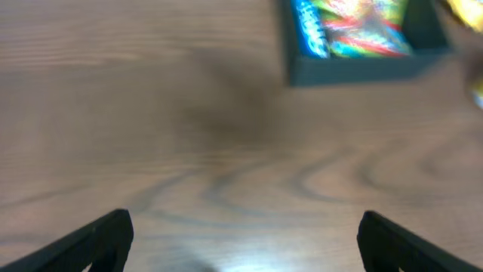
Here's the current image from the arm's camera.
1. In gripper terms, how much left/right and up/down until the tool tip points at the blue Oreo pack at (314,44)?
3.8 in to the right, 1.5 in up
2. gripper pushed 5 in where it points... still short of the small blue box at (311,71)?
yes
3. In this picture, the small blue box at (311,71) is left of the gripper or right?
right
4. Please tell me the depth of the blue Oreo pack at (314,44) as seen from the camera.
about 13.0 in
